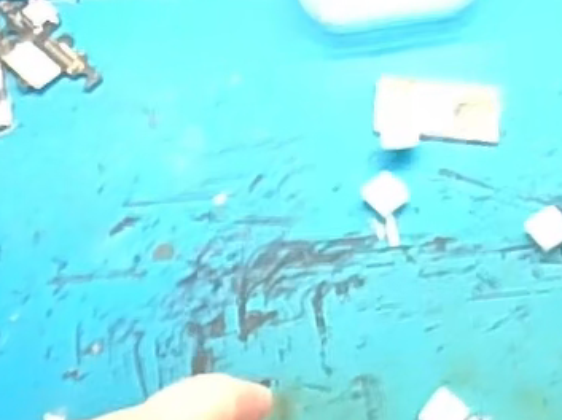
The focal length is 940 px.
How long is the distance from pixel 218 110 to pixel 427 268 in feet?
0.26

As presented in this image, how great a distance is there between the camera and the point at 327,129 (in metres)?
0.29

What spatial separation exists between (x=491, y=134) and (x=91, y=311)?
0.425 ft

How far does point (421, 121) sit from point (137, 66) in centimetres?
9.0

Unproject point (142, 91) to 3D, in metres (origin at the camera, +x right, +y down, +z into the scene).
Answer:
(-0.043, -0.037, 0.293)

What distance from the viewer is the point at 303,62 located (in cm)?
29.4

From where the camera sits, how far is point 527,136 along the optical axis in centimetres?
28.8

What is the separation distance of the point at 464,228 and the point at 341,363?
54 millimetres

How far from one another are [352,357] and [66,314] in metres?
0.08

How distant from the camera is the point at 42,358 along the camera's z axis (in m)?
0.26

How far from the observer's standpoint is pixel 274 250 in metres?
0.27

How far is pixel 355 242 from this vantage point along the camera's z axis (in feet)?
0.90

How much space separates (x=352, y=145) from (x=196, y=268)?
59 mm

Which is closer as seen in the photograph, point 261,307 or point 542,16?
point 261,307

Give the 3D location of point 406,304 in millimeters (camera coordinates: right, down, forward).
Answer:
(36, 27, 267)

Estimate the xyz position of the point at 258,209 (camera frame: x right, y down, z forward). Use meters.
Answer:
(-0.006, 0.000, 0.278)

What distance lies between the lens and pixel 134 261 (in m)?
0.27

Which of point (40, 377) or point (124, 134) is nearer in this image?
point (40, 377)

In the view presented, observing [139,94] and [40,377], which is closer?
[40,377]

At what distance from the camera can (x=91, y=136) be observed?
28.8 centimetres

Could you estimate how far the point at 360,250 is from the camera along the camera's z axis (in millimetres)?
273
